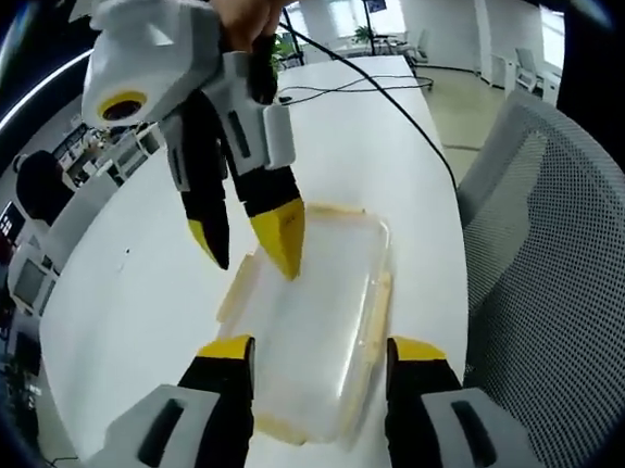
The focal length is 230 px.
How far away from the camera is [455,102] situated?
2.293 meters

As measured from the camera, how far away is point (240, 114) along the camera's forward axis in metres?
0.092

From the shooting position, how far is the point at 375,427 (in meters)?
0.132

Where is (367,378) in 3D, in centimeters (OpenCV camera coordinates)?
(4.4, 11.8, 15.8)

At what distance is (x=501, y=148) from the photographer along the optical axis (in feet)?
0.585

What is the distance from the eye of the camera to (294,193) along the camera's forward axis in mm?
118

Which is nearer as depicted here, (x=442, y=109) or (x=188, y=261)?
(x=188, y=261)

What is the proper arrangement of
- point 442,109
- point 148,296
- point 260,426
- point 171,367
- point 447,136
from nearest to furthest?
point 260,426 < point 171,367 < point 148,296 < point 447,136 < point 442,109

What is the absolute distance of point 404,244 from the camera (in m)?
0.241

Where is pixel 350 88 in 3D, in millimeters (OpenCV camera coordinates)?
(130, -516, 691)

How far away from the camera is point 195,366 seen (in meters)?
0.068

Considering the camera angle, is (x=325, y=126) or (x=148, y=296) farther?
(x=325, y=126)

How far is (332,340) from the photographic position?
194 millimetres

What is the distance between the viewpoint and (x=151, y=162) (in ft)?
2.602

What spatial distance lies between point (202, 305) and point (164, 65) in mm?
256

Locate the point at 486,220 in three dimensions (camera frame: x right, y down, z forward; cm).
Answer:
(21.5, -1.6, 22.6)

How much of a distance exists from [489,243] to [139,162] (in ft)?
11.470

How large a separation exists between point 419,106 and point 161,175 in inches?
30.99

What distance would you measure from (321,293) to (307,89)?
864 millimetres

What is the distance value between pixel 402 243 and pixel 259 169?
7.49 inches

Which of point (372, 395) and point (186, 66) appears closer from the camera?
point (186, 66)

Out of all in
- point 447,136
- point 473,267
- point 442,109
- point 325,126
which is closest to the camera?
point 473,267

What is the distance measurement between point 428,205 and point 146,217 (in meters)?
0.581
